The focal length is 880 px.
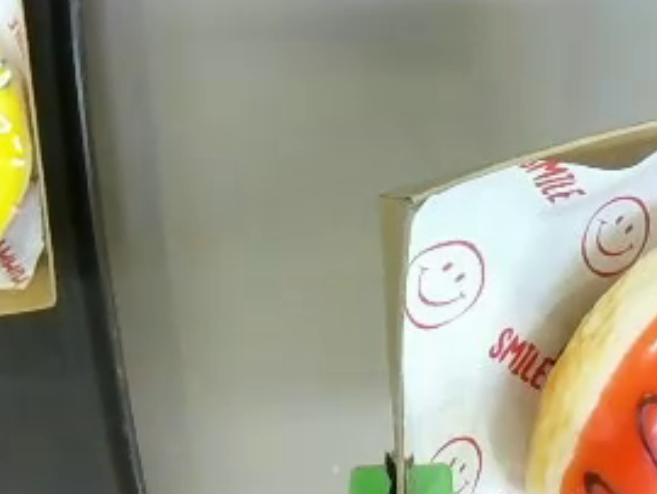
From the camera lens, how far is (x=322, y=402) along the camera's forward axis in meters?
0.36

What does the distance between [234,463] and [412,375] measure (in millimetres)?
232

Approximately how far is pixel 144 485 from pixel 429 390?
24.8cm

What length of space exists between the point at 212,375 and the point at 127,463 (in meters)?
0.05

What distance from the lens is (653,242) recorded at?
16.1cm

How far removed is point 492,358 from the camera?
0.510 feet

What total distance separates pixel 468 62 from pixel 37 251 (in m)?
0.17

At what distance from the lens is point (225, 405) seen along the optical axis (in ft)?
1.17

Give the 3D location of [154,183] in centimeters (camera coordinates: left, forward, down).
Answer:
(6.6, 33.1, -2.4)

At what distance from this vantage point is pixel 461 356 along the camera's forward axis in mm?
153

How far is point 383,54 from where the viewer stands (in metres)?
0.32

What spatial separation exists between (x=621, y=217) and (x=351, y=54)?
0.593ft

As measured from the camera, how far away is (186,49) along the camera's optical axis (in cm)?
31.7

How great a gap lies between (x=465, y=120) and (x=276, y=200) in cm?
7.8

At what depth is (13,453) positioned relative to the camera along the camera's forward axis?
358mm

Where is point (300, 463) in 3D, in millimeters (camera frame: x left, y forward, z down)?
(13, 364, 91)

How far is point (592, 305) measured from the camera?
15.8 centimetres

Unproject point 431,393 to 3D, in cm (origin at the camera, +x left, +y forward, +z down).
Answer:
(-1.8, 15.2, 2.6)
